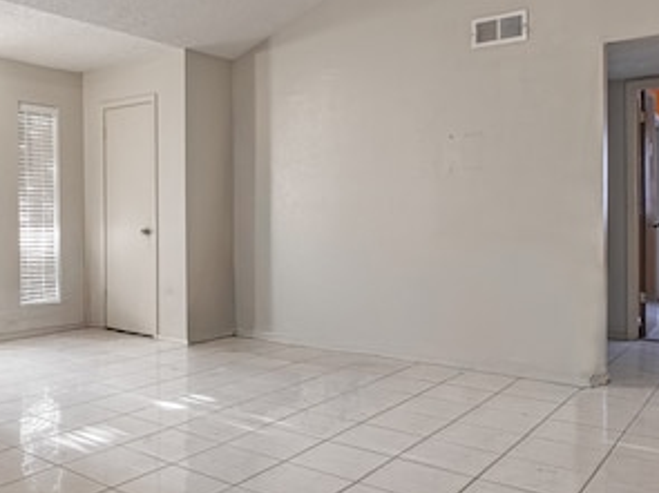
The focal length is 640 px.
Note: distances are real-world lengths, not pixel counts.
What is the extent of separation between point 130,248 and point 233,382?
2.21m

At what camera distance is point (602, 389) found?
189 inches

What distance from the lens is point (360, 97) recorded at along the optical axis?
5395 millimetres

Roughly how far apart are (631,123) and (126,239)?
474 cm

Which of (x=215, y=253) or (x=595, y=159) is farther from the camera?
(x=215, y=253)

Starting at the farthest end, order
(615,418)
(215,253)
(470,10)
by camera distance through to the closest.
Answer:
(215,253) > (470,10) > (615,418)

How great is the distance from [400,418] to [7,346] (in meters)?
3.53

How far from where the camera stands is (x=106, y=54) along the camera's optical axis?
5.54 m

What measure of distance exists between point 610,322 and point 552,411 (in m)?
2.80

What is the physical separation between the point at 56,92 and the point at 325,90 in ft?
8.92

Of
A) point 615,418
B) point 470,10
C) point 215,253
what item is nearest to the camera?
point 615,418

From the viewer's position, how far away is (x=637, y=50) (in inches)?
200

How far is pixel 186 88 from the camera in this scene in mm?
5547

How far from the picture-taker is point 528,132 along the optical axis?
16.0 feet

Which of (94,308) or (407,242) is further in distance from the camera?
(94,308)

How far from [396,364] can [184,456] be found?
8.07 feet

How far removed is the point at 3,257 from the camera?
5497 millimetres

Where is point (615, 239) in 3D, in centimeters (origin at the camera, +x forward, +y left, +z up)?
(644, -241, 9)

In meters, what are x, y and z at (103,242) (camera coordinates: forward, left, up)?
(6.23, 2.32, 0.04)

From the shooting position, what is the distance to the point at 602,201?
4707mm

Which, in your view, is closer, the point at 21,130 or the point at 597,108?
the point at 597,108

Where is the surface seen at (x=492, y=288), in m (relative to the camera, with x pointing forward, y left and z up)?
(5.05, -1.10, -0.29)

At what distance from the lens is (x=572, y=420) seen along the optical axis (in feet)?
13.3
